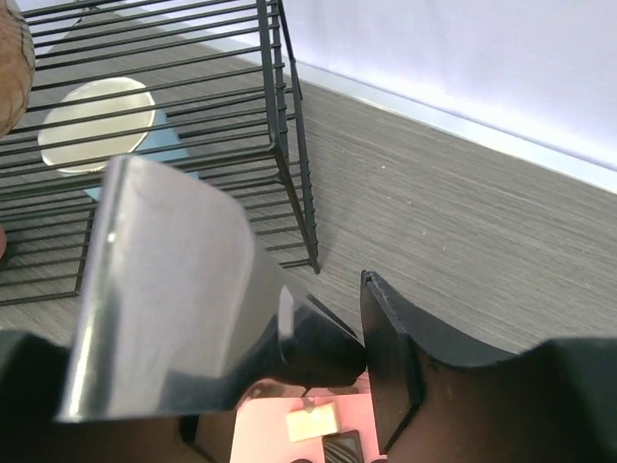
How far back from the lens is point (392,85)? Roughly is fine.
About 0.41 m from the camera.

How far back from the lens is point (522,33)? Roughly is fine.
About 0.29 m from the camera.

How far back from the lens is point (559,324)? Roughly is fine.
About 0.29 m from the camera.

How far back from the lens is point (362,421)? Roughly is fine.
About 0.27 m from the camera.

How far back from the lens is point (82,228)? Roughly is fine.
About 0.38 m from the camera.

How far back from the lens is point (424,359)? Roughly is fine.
About 0.07 m from the camera.

